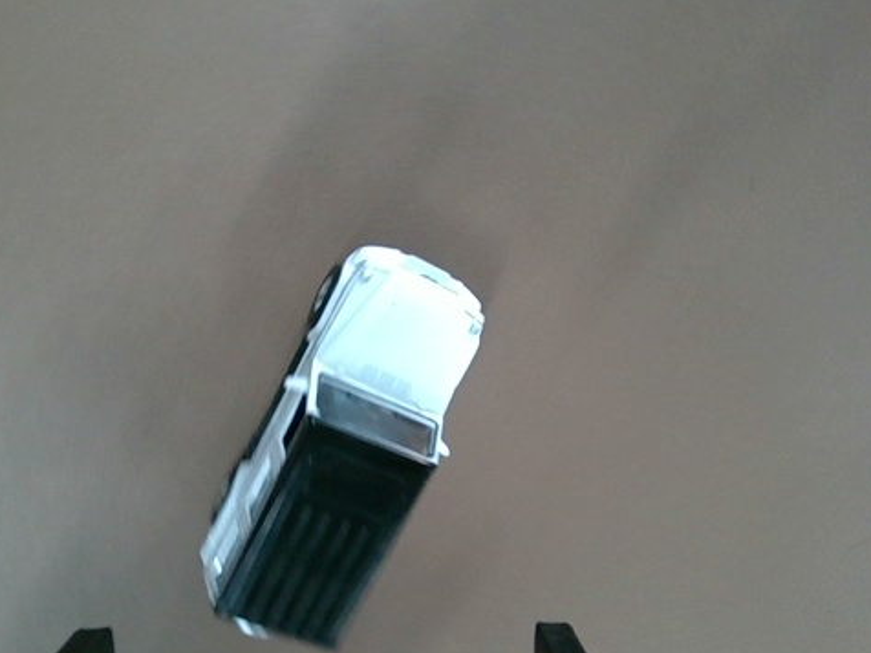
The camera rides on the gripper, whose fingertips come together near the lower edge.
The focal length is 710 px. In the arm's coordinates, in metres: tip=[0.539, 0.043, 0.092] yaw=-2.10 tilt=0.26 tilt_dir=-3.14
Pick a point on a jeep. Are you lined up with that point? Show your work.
Jeep: pixel (341, 456)
Where the gripper would land: (315, 525)
Error right in the picture ≈ 0.009 m
Error up in the picture ≈ 0.023 m
Picture right, in the arm's axes = (cos(yaw), sin(yaw)) = (cos(-2.10), sin(-2.10)) = (-0.505, -0.863)
Picture up, in the arm's axes = (-sin(yaw), cos(yaw)) = (0.863, -0.505)
Move = error right · picture right + error up · picture up = 0.009 · (-0.505, -0.863) + 0.023 · (0.863, -0.505) = (0.015, -0.019) m
Target = tip + move = (0.539, 0.043) + (0.015, -0.019) = (0.554, 0.024) m
Length of the move = √(0.015² + (-0.019)²) = 0.024 m
Lined up (within 0.02 m)? 0.024 ≥ 0.02, so no
